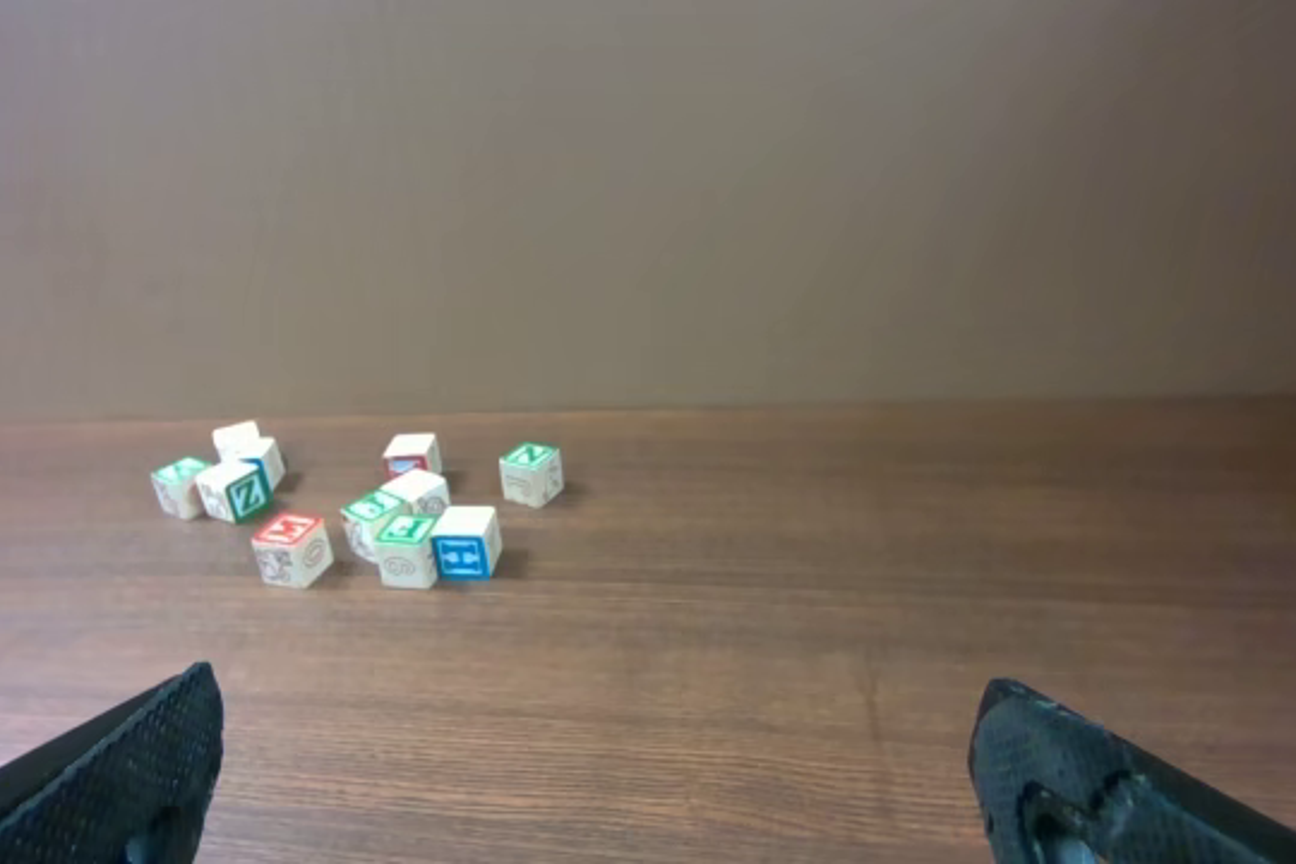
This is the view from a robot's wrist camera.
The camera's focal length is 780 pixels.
### I'd like the distance from the camera to the horse cube at column 294, row 550.
Options: 17 in | 8 in
17 in

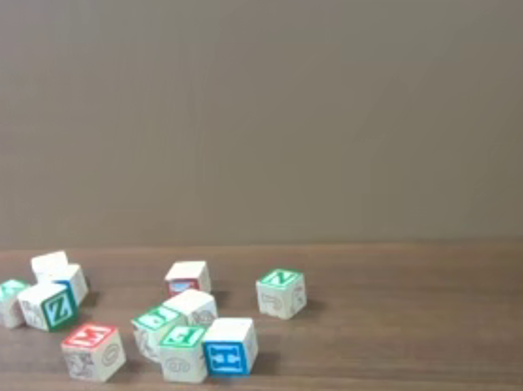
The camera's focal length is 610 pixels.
### I'd like the distance from the camera to the horse cube at column 285, row 282.
Options: 6 in | 11 in | 20 in | 3 in
20 in

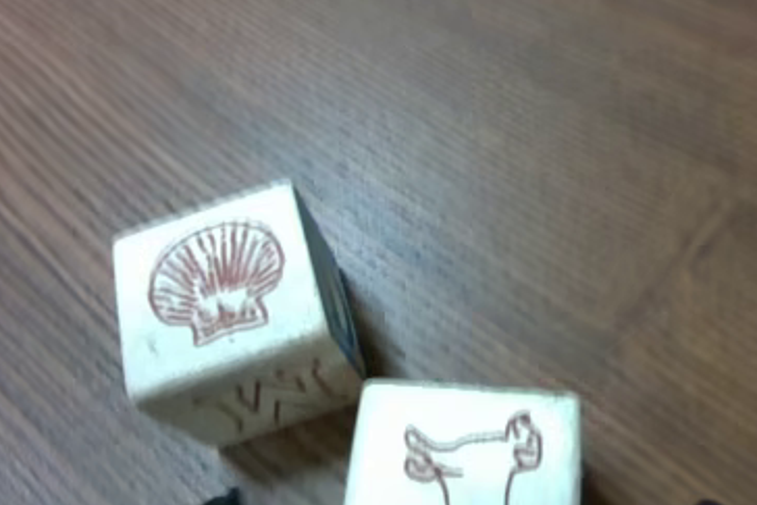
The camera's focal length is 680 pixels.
### I'd like the distance from the camera to the shell drawing at column 219, row 267.
Options: 2 in | 4 in | 13 in | 7 in
4 in

